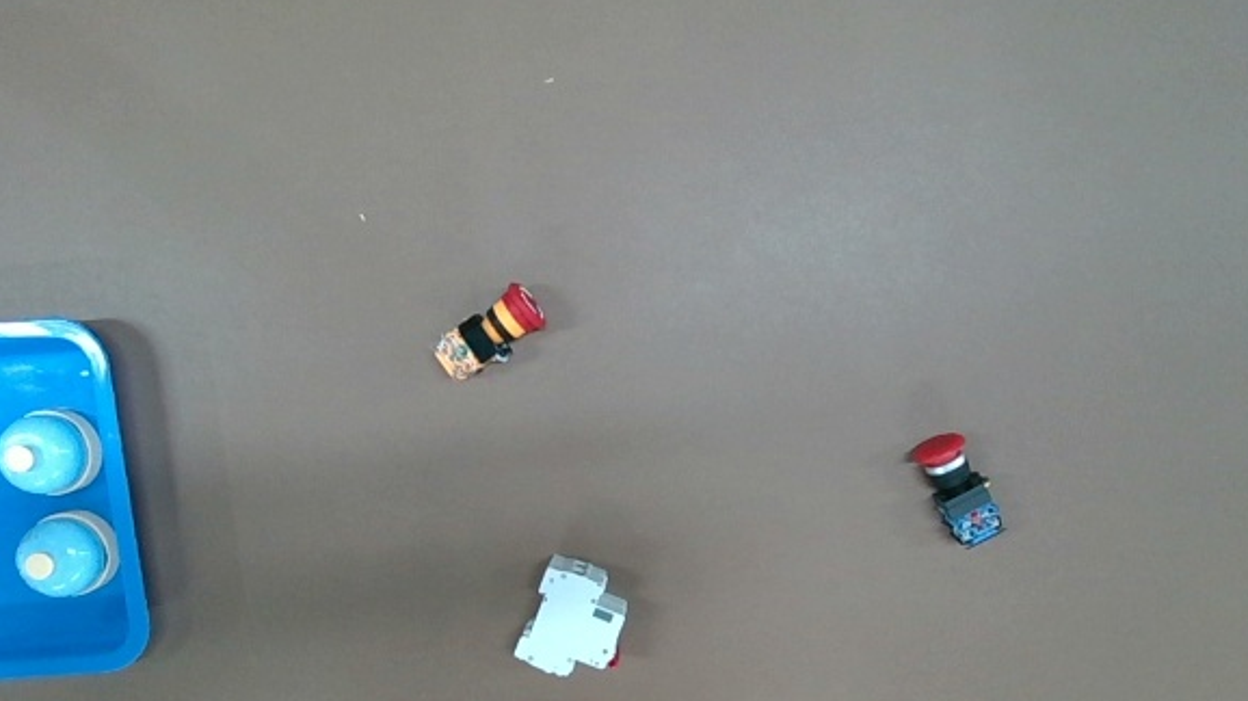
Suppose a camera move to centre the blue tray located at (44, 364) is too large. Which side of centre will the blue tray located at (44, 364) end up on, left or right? right
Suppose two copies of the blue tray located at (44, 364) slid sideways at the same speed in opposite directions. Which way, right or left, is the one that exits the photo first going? left
